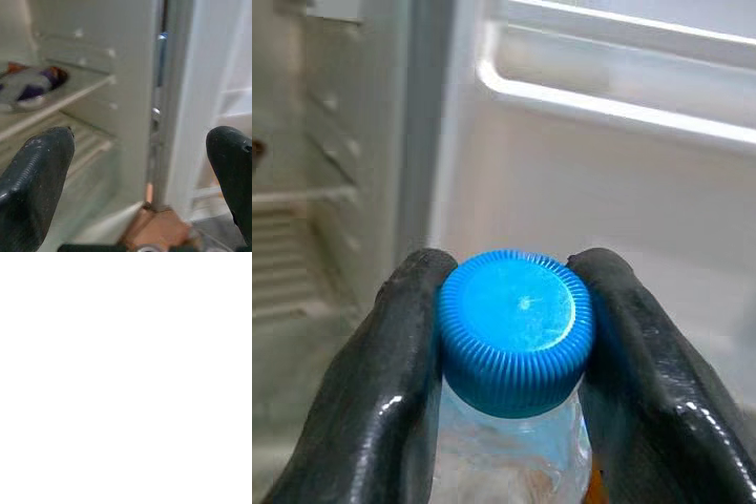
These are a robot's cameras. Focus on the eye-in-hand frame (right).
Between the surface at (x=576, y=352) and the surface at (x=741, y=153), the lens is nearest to the surface at (x=576, y=352).
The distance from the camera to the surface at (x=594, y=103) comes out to 26.2 cm.
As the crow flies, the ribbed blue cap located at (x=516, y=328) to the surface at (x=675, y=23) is 26.3 cm.
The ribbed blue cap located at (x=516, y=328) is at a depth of 7.4 cm.
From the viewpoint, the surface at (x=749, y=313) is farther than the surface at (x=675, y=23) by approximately 11.6 cm.
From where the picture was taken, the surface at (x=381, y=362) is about 6.0 cm away.
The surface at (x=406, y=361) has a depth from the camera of 6.1 cm.
